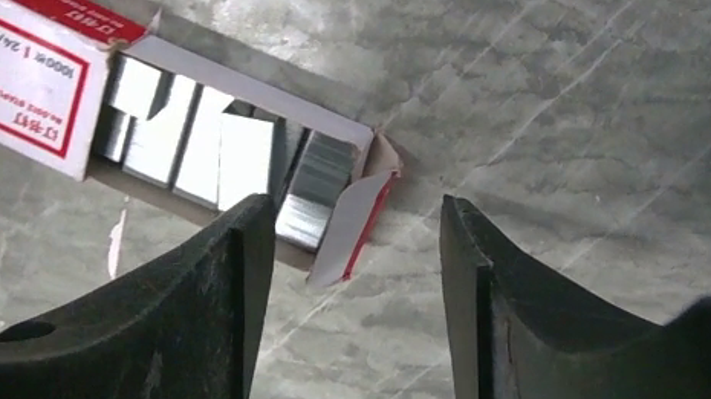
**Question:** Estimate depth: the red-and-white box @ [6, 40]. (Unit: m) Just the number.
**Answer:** 0.145

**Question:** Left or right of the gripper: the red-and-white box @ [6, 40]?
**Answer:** left

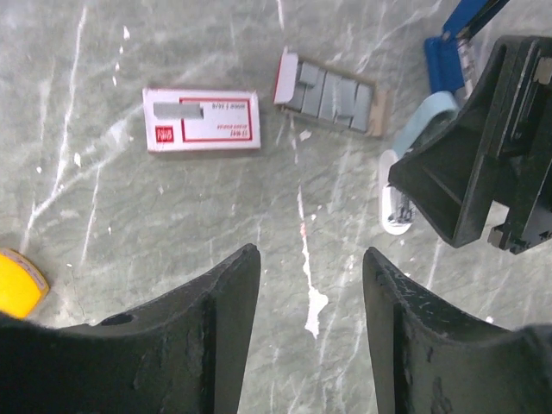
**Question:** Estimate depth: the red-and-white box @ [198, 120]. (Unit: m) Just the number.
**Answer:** 0.230

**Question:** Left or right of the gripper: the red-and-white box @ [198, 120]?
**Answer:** left

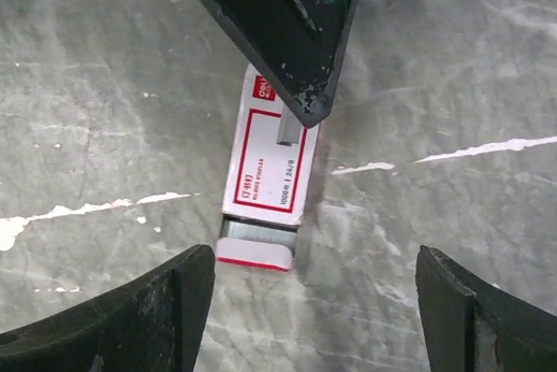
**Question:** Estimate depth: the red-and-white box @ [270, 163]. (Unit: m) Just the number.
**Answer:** 0.209

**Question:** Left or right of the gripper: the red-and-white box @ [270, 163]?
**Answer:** left

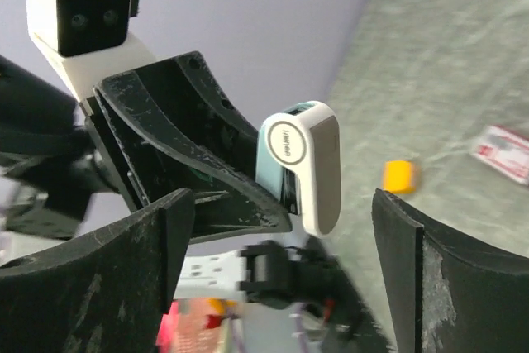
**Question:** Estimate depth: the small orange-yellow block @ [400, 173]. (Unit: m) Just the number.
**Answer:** 0.470

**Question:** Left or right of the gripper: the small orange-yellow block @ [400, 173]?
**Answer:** right

